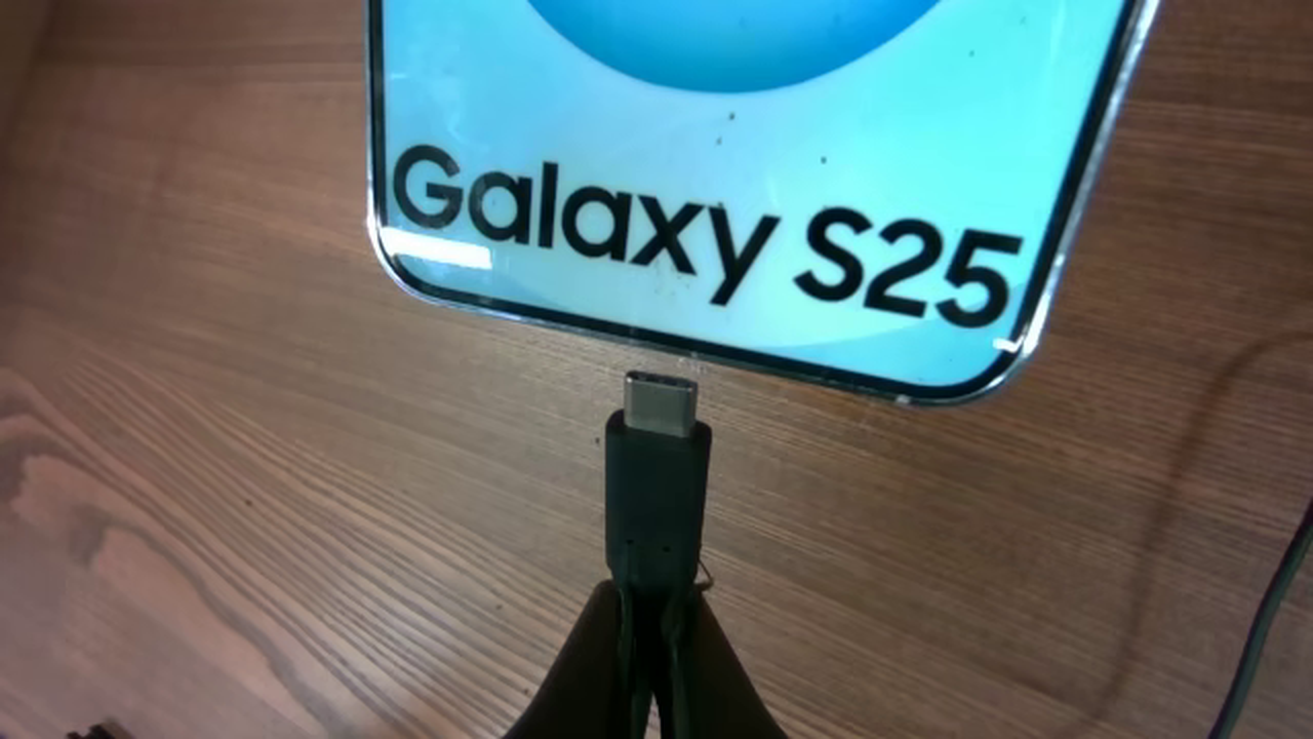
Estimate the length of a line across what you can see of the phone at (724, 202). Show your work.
Physical span ~ 7.0 cm
Opposite edges: (370, 202), (1084, 202)
Apparent span = 1084 - 370 = 714 px
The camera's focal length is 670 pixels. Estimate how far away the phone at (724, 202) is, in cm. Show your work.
Depth = focal length * physical span / apparent span = 670 * 7.0 / 714 = 6.6 cm
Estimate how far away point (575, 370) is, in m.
0.347
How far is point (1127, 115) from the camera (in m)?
0.269
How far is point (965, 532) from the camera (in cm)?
26.7
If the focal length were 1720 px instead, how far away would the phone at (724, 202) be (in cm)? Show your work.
Depth = focal length * physical span / apparent span = 1720 * 7.0 / 714 = 16.9 cm
